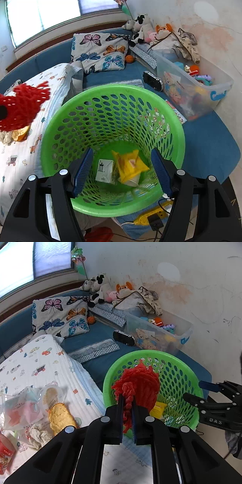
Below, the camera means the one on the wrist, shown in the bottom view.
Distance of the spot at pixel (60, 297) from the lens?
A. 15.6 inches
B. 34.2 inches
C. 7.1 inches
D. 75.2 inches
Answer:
B. 34.2 inches
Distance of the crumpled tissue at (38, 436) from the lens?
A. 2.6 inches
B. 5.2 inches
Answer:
B. 5.2 inches
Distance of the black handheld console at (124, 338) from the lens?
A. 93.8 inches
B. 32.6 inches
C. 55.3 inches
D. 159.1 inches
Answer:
B. 32.6 inches
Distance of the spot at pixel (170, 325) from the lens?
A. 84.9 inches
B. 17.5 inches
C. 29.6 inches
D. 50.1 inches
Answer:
C. 29.6 inches
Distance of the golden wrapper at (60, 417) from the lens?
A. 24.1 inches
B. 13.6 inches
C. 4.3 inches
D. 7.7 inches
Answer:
D. 7.7 inches
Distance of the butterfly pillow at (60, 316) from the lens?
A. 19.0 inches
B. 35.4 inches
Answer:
B. 35.4 inches
